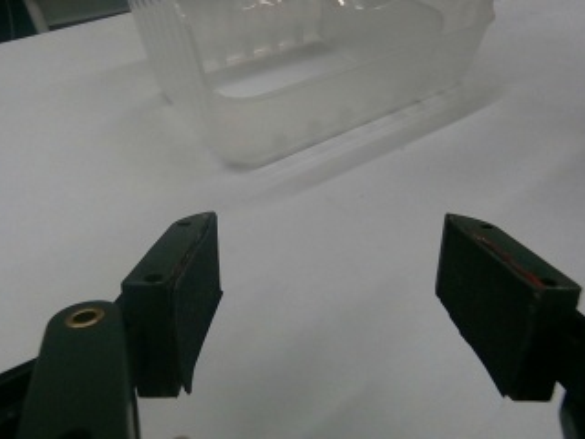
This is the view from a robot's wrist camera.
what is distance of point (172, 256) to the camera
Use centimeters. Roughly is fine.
8 cm.
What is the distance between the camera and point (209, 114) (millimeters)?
Approximately 213 mm.
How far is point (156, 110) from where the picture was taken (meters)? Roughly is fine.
Roughly 0.28 m.
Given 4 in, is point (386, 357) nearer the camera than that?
No.
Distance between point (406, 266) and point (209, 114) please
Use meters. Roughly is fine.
roughly 0.13 m
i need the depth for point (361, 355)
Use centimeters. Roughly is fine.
Maybe 17 cm.
